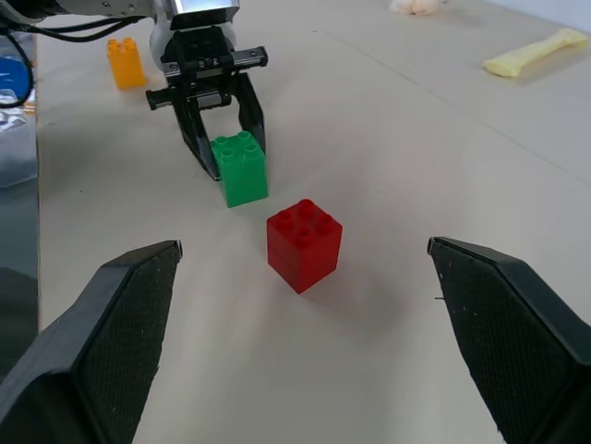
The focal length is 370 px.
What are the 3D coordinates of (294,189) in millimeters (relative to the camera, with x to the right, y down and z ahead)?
(4, -24, 276)

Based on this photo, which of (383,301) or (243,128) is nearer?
(383,301)

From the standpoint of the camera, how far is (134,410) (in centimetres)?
6.9

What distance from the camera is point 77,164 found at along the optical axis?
298 mm

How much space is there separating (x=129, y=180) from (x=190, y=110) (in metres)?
0.073

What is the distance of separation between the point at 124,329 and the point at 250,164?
0.612ft

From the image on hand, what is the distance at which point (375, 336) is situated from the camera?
0.616ft

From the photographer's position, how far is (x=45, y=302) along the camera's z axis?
20.4cm

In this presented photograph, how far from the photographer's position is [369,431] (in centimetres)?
15.4

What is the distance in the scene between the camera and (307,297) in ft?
0.678

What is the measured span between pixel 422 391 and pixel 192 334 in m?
0.116

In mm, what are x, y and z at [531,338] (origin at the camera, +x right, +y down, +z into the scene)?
(42, 21, 63)

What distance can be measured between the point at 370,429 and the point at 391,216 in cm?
14.0

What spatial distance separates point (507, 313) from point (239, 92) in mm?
269

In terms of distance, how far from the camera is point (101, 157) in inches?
11.99

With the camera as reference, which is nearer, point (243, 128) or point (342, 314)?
point (342, 314)

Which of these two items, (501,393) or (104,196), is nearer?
(501,393)

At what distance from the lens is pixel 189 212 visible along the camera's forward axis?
0.843 feet

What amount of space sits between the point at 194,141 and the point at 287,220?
0.374 ft

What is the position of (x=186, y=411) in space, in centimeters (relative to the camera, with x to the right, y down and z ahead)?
(-4.6, 8.5, 16.2)

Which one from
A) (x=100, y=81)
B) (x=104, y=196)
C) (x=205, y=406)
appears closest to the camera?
(x=205, y=406)

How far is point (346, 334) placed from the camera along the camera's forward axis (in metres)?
0.189

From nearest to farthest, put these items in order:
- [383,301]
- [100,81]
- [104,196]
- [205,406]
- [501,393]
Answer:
[501,393] < [205,406] < [383,301] < [104,196] < [100,81]
